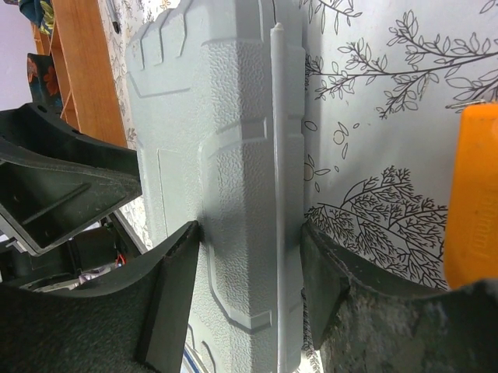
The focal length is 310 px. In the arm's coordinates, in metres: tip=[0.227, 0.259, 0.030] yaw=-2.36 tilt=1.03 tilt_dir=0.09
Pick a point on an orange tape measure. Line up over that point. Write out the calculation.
Orange tape measure: pixel (471, 240)
Going straight down, the gripper lands at: (250, 228)
Offset right in the picture ≈ 0.088 m
Offset up in the picture ≈ 0.024 m (measured in the arm's xy plane; from this camera angle, the point appears below the landing spot)
Picture right, in the arm's axes = (cos(yaw), sin(yaw)) = (cos(-2.36), sin(-2.36)) = (-0.710, -0.704)
Picture up, in the arm's axes = (-sin(yaw), cos(yaw)) = (0.704, -0.710)
Move = offset right · picture right + offset up · picture up = 0.088 · (-0.710, -0.704) + 0.024 · (0.704, -0.710) = (-0.046, -0.079) m
Goal = tip + move = (0.227, 0.259) + (-0.046, -0.079) = (0.181, 0.180) m
Distance to move = √((-0.046)² + (-0.079)²) = 0.091 m
Lined up already (within 0.02 m)? 0.091 ≥ 0.02, so no
